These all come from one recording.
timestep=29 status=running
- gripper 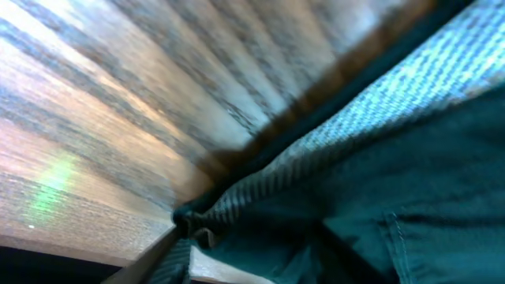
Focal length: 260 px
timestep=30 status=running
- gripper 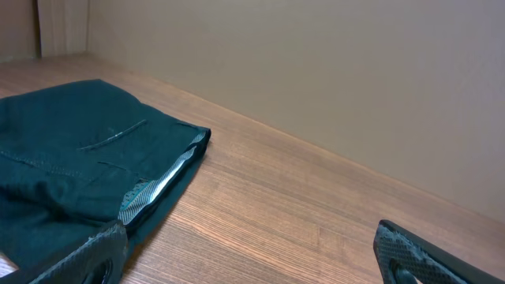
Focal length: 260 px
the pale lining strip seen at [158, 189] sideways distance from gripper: 0.115 metres left
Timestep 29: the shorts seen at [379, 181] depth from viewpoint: 0.080 metres
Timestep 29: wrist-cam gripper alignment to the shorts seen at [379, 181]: 0.040 metres right, 0.026 metres up
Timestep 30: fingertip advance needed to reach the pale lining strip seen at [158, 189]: 0.182 metres
